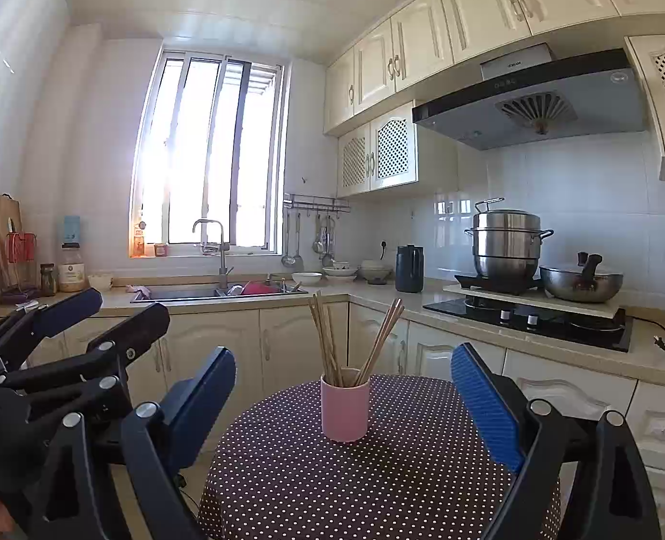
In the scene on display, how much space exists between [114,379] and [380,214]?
6.686 ft

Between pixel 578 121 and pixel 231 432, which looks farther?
pixel 578 121

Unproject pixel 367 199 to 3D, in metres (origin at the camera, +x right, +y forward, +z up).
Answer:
(0.228, 1.891, 0.460)

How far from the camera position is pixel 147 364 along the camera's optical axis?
3.069 ft

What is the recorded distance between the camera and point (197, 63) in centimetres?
146.1

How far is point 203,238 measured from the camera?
5.275ft

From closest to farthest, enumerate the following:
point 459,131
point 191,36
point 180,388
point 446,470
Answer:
point 180,388 → point 446,470 → point 459,131 → point 191,36

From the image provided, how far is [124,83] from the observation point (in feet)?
3.751

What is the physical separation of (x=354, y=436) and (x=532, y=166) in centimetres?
129.9

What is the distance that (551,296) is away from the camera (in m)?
0.790

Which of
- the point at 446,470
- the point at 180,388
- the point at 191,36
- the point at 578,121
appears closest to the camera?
the point at 180,388

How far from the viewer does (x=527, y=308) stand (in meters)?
0.796

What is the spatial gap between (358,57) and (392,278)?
1.425 metres

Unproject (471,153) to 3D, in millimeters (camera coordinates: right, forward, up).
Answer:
(722, 1349, 609)

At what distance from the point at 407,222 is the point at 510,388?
1827mm

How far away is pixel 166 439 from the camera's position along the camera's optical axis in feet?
0.207

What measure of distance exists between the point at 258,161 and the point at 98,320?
4.400 feet

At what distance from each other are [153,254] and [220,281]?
0.433 m

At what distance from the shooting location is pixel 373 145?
157.9 cm

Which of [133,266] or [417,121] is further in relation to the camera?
[133,266]

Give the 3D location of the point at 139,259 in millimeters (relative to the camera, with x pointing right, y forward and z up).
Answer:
(-1042, 1356, 54)

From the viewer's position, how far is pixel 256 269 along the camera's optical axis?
67.27 inches

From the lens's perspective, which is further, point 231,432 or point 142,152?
point 142,152
